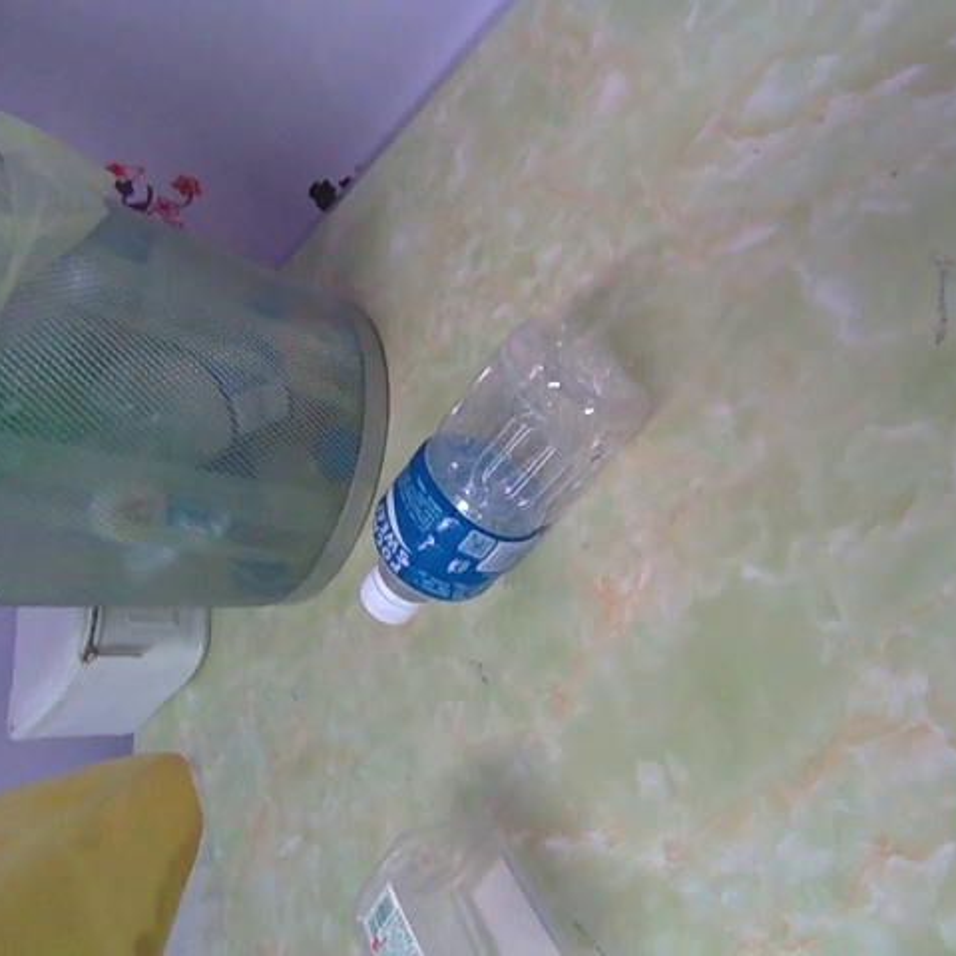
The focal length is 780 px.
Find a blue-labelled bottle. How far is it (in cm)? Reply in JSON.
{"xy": [554, 403], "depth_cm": 29.1}
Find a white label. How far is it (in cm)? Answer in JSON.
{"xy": [387, 925], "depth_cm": 29.2}
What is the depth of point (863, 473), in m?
0.253
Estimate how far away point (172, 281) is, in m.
0.394
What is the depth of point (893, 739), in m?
0.232
